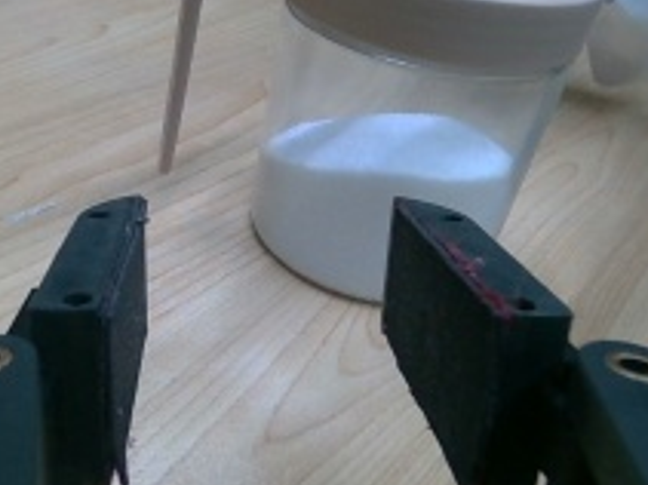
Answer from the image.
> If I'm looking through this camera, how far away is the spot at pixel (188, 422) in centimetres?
Around 15.7 cm.
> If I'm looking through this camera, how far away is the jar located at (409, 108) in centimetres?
Around 16.8 cm.
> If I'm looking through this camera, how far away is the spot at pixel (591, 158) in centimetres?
Around 31.0 cm.
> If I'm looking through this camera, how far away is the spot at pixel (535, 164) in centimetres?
Around 29.7 cm.
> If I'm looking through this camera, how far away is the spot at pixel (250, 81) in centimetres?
Around 31.1 cm.
